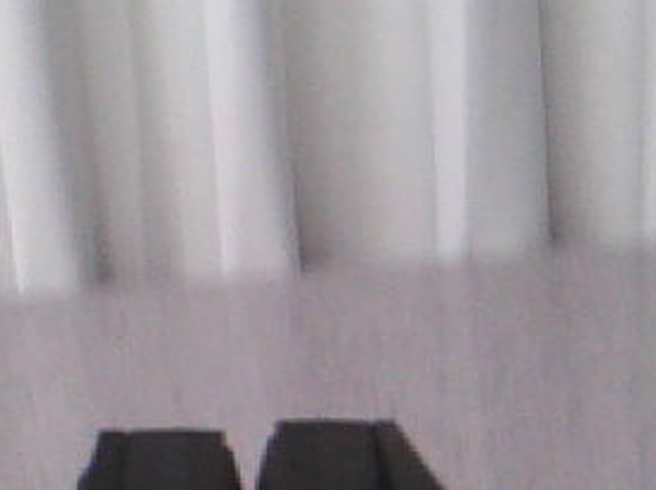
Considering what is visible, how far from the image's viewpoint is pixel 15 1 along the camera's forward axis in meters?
0.68

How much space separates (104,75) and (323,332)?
8.68 inches

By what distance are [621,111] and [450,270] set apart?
14.9 centimetres

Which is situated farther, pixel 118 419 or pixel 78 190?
pixel 78 190

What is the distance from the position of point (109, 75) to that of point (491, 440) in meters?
0.35

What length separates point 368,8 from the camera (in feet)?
2.40

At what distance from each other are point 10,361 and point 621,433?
314 millimetres

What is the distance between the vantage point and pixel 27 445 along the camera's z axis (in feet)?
1.74

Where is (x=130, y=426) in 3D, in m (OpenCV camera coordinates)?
(-0.091, 0.084, 0.543)

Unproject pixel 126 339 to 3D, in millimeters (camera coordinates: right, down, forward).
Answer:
(-112, 53, 650)

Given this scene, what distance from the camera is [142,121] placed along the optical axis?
0.74 meters

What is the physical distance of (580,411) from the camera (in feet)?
1.75

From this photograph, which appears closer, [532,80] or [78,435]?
[78,435]

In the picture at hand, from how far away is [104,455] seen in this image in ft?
0.33

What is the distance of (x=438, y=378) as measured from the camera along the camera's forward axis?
577mm

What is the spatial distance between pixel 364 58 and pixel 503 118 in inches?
3.69

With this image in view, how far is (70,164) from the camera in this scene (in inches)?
28.39

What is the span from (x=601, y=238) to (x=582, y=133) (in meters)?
0.07

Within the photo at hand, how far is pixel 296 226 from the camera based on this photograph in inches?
29.58

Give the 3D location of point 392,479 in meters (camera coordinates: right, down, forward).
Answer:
(0.005, 0.019, 0.097)
